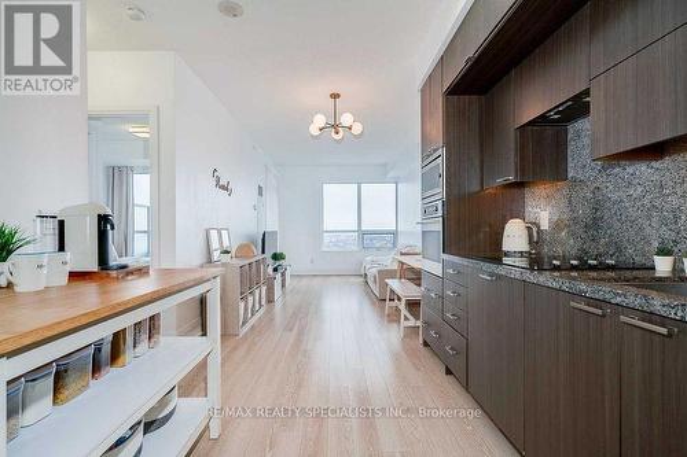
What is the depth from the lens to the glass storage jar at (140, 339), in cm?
164.1
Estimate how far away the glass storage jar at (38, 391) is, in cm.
106.3
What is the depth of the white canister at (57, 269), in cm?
128.8
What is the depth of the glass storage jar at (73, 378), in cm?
119.9
